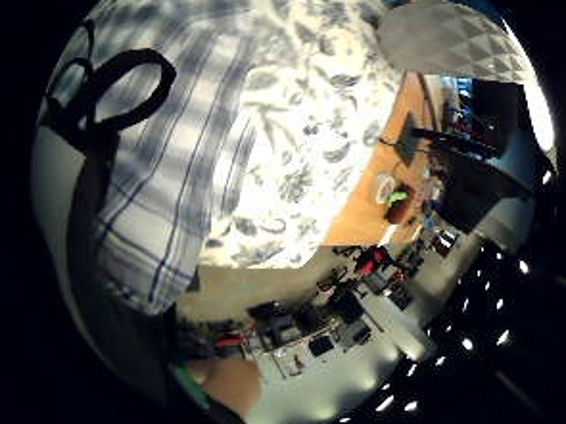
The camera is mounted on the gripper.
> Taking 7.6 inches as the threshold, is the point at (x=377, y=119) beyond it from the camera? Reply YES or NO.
YES
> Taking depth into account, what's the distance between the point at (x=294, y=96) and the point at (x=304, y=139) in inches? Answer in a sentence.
From the point at (x=294, y=96) to the point at (x=304, y=139) it is 2.7 inches.
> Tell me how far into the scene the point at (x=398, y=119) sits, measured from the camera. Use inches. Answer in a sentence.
The distance between the lens and the point at (x=398, y=119) is 13.3 inches.
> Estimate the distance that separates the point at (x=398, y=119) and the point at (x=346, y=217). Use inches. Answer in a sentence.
Measured in 3D, the distance from the point at (x=398, y=119) to the point at (x=346, y=217) is 14.8 inches.
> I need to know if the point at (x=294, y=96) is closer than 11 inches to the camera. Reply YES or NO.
YES
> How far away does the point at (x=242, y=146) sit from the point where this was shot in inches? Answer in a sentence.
From where the picture was taken, the point at (x=242, y=146) is about 7.1 inches away.
